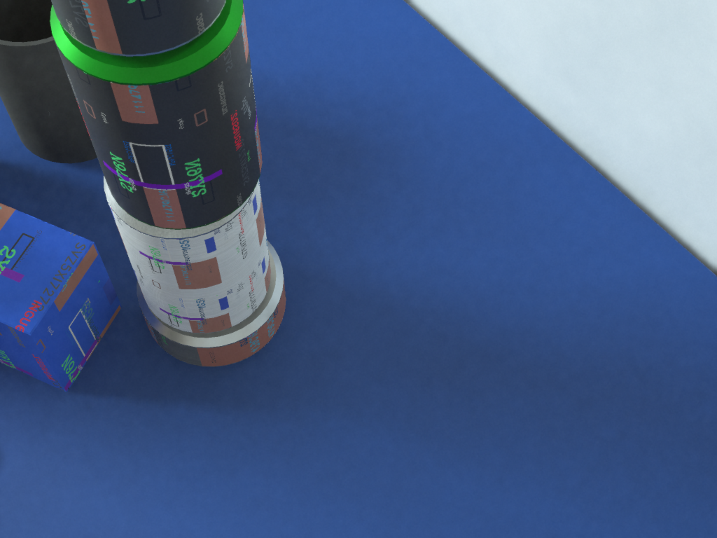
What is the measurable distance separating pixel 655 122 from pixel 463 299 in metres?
0.156

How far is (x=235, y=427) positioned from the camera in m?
0.562

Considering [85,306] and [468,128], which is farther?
[468,128]

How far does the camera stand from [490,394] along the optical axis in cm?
57.4

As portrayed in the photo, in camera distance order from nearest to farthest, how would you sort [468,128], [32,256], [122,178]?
[122,178]
[32,256]
[468,128]

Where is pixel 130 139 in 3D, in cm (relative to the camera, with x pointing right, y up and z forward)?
(-9.1, 5.2, 39.5)

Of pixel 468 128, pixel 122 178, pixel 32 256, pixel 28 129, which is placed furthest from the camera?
pixel 468 128

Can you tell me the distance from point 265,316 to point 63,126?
185 mm

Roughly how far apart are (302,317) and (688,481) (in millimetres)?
240

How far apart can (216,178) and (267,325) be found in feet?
0.511

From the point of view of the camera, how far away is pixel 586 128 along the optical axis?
0.651 meters

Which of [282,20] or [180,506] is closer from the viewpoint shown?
[180,506]

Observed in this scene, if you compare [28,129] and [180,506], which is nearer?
[180,506]

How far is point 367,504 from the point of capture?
1.777 feet

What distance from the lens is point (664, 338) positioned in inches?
23.36

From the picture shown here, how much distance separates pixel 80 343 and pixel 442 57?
0.322m

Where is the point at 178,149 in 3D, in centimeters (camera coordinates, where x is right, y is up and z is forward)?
(-7.3, 4.8, 40.0)

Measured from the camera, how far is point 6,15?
2.029 ft

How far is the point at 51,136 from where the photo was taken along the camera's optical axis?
626mm

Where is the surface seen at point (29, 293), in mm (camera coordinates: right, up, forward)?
(-172, -13, 515)

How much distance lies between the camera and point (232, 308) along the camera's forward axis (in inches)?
20.96

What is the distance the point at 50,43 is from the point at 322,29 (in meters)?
0.220

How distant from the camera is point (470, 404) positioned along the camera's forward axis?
0.571m
